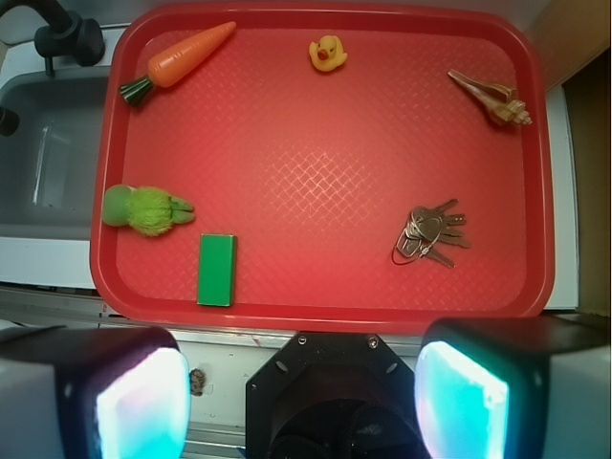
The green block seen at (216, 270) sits 27.6 centimeters from the camera.
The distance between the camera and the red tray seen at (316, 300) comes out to 28.5 centimeters.
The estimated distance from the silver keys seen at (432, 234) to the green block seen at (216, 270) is 19.7 centimeters.
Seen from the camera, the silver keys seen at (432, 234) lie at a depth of 28.4 centimeters.
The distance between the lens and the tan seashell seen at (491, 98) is 28.8 centimeters.
